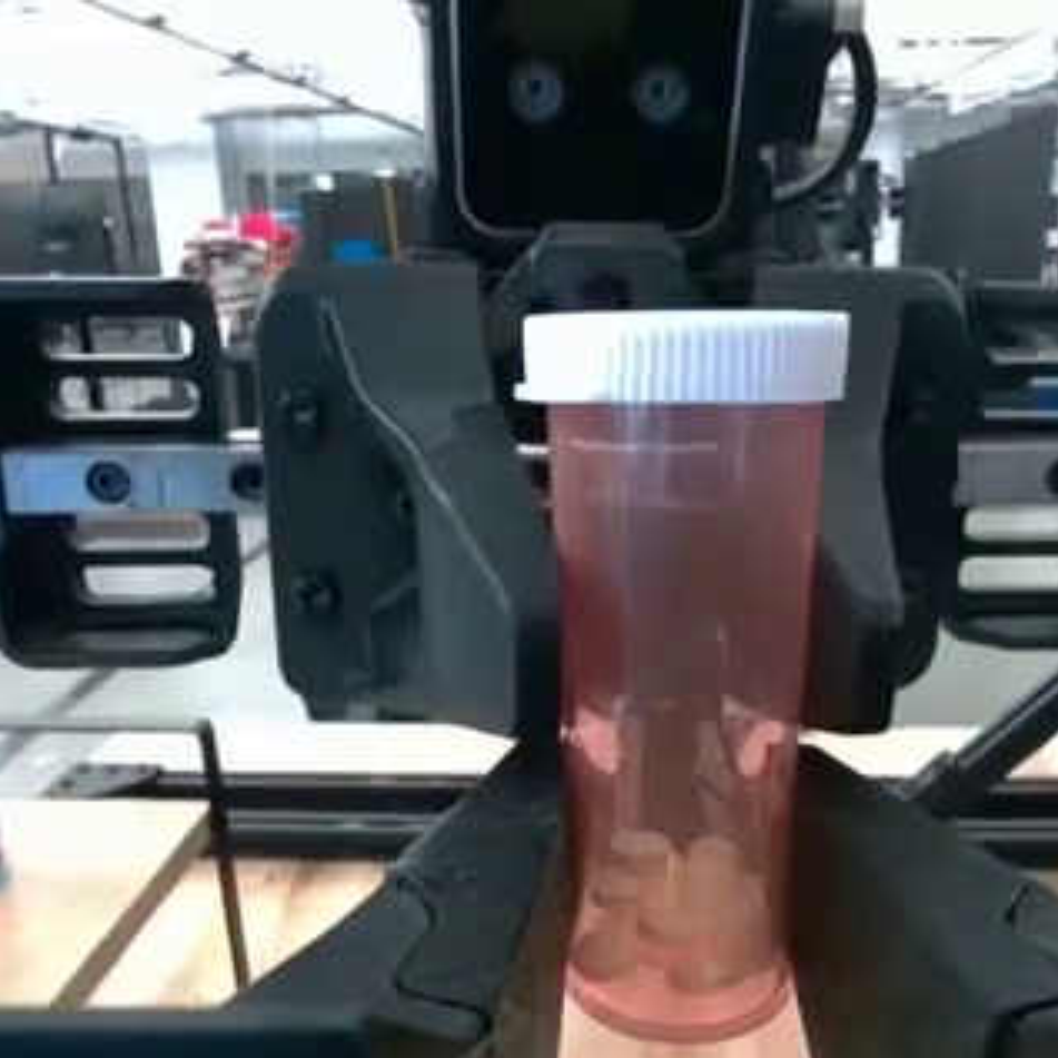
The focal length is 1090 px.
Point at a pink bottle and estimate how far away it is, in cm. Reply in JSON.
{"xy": [685, 395], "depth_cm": 9.0}
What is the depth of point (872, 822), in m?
0.085
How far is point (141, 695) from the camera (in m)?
2.969
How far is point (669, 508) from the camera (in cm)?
9.3
